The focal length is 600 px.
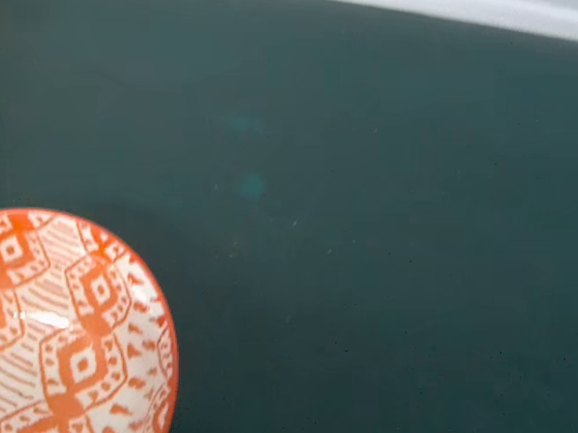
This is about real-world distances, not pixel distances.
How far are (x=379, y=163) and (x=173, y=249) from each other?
0.446 feet

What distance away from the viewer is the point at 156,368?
0.692ft

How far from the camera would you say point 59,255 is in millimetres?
233

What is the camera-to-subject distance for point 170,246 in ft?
0.982

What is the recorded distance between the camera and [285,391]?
10.64 inches

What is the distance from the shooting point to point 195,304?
28.4cm

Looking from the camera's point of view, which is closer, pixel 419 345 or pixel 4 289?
pixel 4 289

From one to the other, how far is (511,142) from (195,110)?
194 millimetres

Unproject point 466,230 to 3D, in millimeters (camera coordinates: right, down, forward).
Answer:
(91, 5, 350)

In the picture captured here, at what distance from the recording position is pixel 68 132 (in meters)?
0.328

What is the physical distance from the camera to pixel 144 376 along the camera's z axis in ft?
0.717

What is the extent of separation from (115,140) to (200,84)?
0.072m

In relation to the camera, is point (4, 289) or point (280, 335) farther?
point (280, 335)

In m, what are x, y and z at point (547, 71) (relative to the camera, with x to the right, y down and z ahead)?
(0.173, -0.096, 0.451)

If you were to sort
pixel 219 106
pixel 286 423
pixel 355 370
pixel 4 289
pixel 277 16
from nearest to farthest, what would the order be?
pixel 4 289, pixel 286 423, pixel 355 370, pixel 219 106, pixel 277 16

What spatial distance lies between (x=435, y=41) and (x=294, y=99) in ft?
0.419

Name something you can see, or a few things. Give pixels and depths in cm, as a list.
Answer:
- orange bowl (5, 398): 22.7 cm

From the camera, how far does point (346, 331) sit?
295mm
